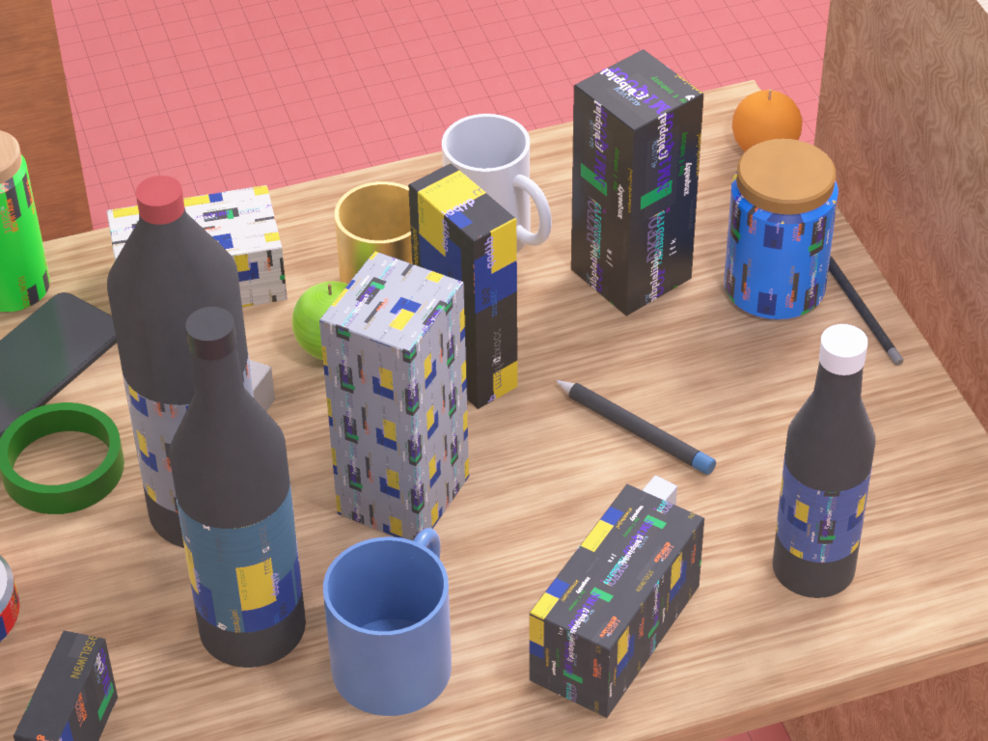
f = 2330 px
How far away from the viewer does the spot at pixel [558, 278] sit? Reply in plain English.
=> The depth of the spot at pixel [558, 278] is 1.90 meters.
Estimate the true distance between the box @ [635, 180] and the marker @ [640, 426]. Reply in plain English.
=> A string stretched from the box @ [635, 180] to the marker @ [640, 426] would measure 0.19 meters.
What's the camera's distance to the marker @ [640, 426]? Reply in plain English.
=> Along the camera's viewing axis, the marker @ [640, 426] is 1.76 meters out.
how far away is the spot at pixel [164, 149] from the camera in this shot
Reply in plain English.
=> From the lens, the spot at pixel [164, 149] is about 3.42 meters away.
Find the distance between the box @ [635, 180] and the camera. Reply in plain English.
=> The camera is separated from the box @ [635, 180] by 1.76 meters.
